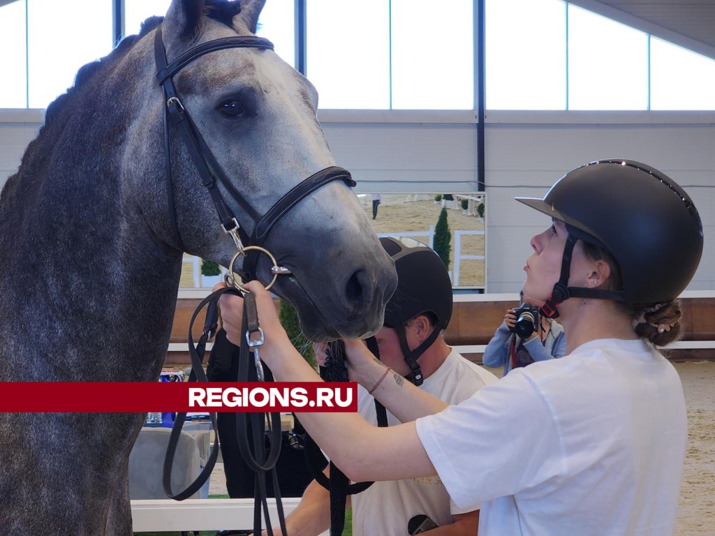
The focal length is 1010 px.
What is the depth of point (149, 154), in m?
1.60
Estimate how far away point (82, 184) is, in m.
1.63
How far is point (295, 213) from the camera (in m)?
1.51
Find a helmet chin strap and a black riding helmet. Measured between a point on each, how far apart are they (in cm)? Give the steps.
Helmet chin strap: pixel (572, 291), depth ~ 165.0 cm
Black riding helmet: pixel (626, 229), depth ~ 162.8 cm
Offset in the image plane ~ 13.0 cm
Depth offset = 165.0 - 162.8 = 2.2 cm
Total distance = sqrt(offset in the image plane**2 + depth offset**2) = sqrt(13.0**2 + 2.2**2) = 13.2 cm
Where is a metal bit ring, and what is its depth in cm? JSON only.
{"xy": [237, 278], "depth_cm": 158.6}
